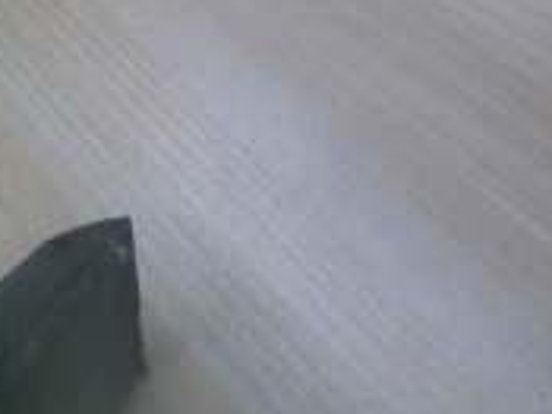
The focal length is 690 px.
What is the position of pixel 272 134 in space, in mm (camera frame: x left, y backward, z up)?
(0, -124, 13)

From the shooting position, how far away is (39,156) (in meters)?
0.13

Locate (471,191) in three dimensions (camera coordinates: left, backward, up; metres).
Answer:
(-0.033, -0.114, 0.003)

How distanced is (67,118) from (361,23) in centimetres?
5.9

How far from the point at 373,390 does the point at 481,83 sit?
61 millimetres

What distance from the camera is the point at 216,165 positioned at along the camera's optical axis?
12.1 centimetres

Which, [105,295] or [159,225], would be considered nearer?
[105,295]

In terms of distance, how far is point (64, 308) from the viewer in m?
0.07

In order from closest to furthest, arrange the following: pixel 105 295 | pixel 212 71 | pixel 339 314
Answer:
pixel 105 295, pixel 339 314, pixel 212 71

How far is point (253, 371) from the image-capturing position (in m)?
0.10

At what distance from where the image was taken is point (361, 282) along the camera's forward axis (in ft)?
0.35

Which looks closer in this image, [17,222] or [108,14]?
[17,222]

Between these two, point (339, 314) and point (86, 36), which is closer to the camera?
point (339, 314)

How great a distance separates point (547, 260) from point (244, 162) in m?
0.05

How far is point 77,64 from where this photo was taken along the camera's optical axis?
136 millimetres

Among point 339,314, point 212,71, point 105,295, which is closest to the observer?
point 105,295

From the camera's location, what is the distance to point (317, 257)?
0.11m

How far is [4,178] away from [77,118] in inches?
0.65

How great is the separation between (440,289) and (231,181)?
40 millimetres

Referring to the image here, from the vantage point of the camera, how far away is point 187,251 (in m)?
0.11

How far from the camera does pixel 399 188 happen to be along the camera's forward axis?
0.12 metres

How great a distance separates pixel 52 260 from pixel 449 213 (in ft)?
0.21

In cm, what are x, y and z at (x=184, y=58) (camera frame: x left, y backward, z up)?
(1.7, -13.4, 2.9)
